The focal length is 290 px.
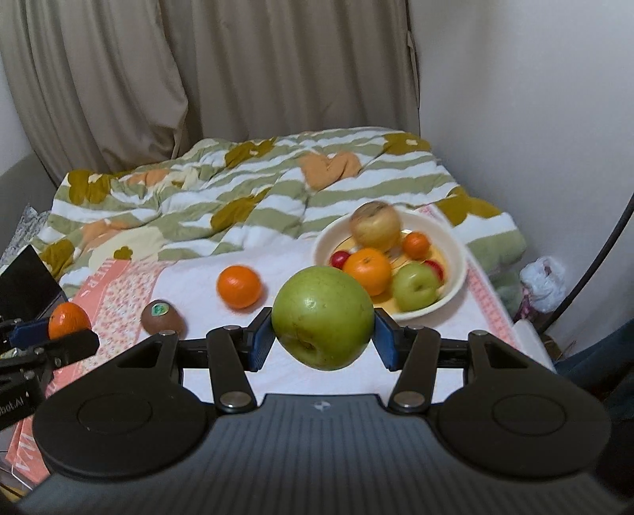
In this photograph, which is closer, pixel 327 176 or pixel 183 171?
pixel 327 176

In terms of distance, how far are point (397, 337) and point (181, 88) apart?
1.396 metres

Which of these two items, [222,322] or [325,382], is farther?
[222,322]

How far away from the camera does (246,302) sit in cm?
35.1

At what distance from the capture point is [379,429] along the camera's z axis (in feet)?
0.158

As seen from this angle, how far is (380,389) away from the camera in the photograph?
0.266 meters

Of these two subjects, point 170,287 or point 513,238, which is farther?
point 513,238

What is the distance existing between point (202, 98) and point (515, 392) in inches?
59.54

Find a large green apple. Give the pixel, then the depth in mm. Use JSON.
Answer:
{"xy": [323, 317], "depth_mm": 113}

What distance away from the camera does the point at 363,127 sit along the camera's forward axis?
1.332 meters

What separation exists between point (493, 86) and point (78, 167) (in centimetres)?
197.4

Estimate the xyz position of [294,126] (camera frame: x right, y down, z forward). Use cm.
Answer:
(-13.6, -59.8, 142.6)

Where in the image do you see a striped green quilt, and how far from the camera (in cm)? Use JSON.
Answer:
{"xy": [253, 185], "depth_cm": 96.2}

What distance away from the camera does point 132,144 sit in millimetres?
1191

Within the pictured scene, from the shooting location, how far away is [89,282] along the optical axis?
0.424 metres

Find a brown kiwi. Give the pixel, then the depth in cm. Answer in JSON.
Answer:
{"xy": [163, 317], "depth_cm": 32.0}

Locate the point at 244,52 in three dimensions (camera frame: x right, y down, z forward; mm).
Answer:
(-359, -895, 1138)

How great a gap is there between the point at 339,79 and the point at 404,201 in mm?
841

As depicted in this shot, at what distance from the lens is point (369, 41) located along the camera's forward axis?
1.167m

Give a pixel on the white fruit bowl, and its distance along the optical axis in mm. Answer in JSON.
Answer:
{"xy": [455, 277], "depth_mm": 334}

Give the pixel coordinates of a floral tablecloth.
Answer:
[222,269]

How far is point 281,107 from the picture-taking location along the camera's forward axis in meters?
1.364
